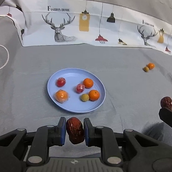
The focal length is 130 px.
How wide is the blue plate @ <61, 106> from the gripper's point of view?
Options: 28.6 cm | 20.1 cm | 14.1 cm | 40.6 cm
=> 20.1 cm
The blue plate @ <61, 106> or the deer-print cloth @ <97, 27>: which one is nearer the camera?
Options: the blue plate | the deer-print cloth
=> the blue plate
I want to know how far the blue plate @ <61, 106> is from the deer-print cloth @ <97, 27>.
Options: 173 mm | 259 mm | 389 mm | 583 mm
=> 583 mm
